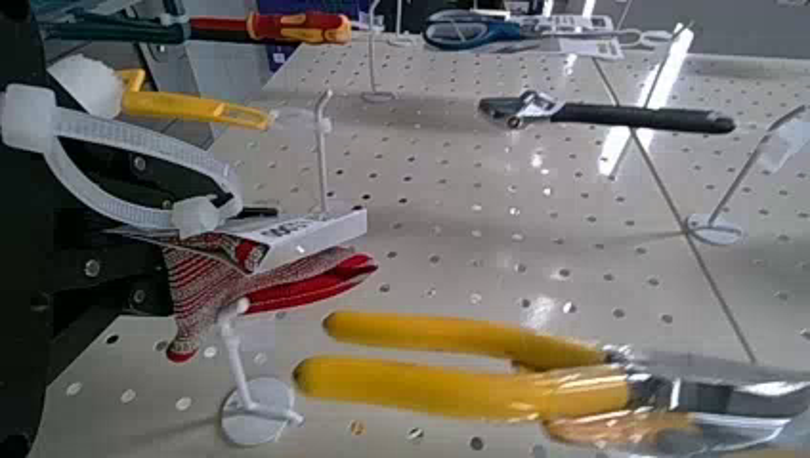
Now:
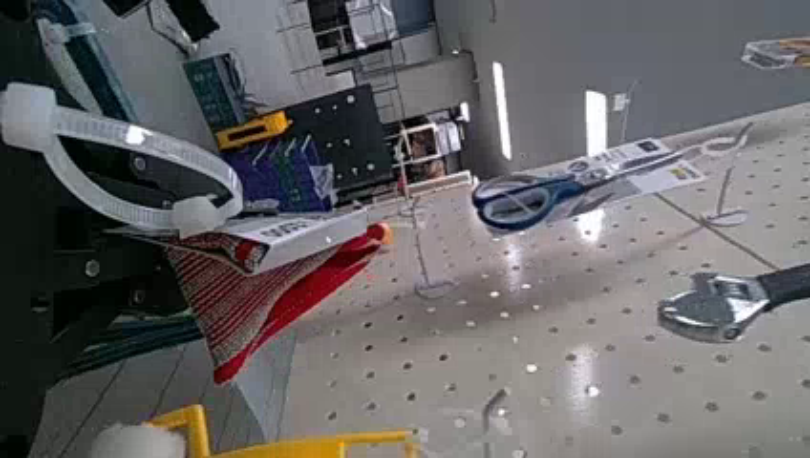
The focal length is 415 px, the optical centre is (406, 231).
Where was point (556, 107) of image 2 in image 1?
hidden
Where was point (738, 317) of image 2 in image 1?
[521, 113]
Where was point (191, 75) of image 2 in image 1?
out of view
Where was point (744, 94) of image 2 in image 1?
out of view
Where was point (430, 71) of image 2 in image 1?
out of view
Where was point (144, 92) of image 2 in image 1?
out of view
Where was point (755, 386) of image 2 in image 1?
[554, 210]
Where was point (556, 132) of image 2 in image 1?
hidden
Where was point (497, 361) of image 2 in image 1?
[389, 149]
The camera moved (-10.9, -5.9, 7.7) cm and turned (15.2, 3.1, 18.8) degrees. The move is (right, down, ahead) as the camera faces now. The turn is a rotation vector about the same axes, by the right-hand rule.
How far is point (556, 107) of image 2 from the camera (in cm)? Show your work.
Match in image 1: hidden, so can't triangulate
Depth by eye ≈ 358.8 cm
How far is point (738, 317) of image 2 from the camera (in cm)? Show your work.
Match in image 1: (521, 113)
Lens distortion: small
Without the rotation = (521, 113) rotated by (-15.2, -3.1, -18.8) degrees = (469, 200)
Shift in x = 469 − 738 = -269 px
Pixels from centre = 469 − 406 = 63 px
Depth = (focal length × move right − pixels from centre × move ahead) / shift = (415 × (-10.9) − 63 × 7.7) / (-269) = (-4523.5 − 485.1) / (-269) = -5008.6 / (-269) = 18.6 cm
